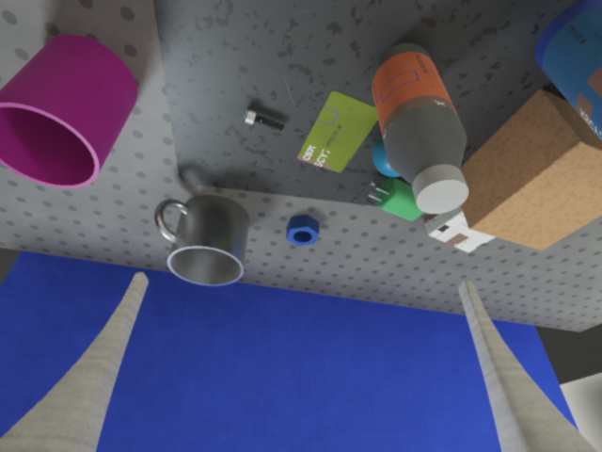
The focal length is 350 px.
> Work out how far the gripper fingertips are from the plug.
From the fingertips, the distance to the plug comes to 28.5 cm.
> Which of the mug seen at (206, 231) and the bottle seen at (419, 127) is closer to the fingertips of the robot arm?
Of the mug seen at (206, 231) and the bottle seen at (419, 127), the one the claw is nearest to is the bottle.
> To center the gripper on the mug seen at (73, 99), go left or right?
The mug seen at (73, 99) lies to the gripper's left.
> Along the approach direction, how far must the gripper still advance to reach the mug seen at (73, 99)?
The along-axis distance from the fingertips to the mug seen at (73, 99) works out to 15.8 cm.
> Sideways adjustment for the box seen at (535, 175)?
For the fingers to line up with the box seen at (535, 175), the hand should shift 19.2 cm right.
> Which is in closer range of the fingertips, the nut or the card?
Out of the nut and the card, the TCP is closer to the card.
